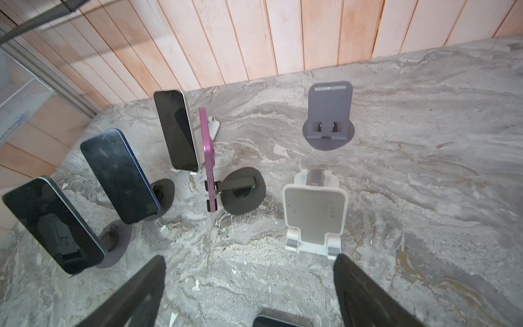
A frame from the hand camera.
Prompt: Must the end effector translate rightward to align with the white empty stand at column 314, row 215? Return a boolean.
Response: true

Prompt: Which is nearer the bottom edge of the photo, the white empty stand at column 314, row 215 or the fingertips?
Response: the fingertips

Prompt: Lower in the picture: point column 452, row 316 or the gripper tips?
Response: point column 452, row 316

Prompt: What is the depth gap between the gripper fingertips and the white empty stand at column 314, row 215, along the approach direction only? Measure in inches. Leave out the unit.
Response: 3.8

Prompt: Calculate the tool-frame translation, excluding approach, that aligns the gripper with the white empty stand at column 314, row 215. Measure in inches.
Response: 3.0 right; 2.3 down

